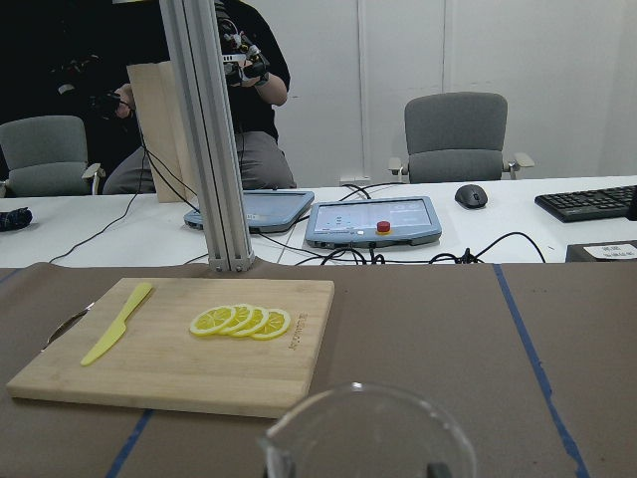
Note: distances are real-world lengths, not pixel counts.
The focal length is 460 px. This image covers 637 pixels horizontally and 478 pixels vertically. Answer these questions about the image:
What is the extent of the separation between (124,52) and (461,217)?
978 millimetres

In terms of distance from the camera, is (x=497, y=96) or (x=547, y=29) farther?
(x=547, y=29)

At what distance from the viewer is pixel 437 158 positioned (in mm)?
2086

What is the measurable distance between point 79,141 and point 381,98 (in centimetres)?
165.3

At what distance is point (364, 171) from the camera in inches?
104.06

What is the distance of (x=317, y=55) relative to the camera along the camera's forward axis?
7.871ft

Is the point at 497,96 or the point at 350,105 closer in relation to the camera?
the point at 497,96

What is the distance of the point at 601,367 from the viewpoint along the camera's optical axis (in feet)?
1.558

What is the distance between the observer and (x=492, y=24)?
88.79 inches

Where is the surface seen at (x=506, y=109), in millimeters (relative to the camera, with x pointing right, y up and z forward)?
(811, 559, 2002)

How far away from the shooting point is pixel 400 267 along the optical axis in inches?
27.52

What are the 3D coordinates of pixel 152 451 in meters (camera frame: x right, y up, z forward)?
(-0.154, -0.198, 0.424)

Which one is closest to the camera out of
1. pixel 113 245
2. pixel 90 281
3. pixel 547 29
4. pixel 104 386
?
pixel 104 386

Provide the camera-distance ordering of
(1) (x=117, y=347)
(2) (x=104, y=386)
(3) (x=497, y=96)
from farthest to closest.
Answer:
(3) (x=497, y=96) → (1) (x=117, y=347) → (2) (x=104, y=386)

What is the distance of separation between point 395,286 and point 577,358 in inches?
9.50

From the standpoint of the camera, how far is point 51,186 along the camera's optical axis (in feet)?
8.203

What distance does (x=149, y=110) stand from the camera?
129.0 centimetres

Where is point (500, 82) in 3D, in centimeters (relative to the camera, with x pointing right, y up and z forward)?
(92.9, 80.0, 236.9)

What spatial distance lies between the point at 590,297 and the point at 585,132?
221.6 cm

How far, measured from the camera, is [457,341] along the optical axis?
0.533 meters

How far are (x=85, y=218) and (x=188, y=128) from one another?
0.865m

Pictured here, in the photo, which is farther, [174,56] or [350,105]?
[350,105]

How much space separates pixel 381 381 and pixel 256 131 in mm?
1334
